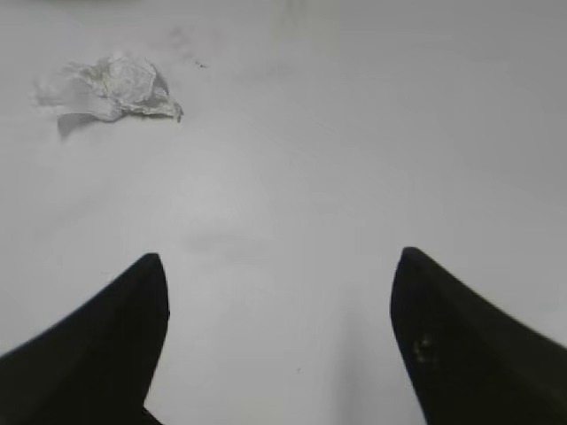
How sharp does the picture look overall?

Soft and slightly blurry

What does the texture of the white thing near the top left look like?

It looks crinkled and creased, with uneven, ragged edges.

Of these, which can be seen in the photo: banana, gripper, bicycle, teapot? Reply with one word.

Gripper

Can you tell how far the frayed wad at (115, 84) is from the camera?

35.7 cm

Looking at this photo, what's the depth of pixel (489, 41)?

36.1 cm

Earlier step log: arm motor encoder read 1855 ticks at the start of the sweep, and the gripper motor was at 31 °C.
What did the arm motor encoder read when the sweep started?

1855 ticks

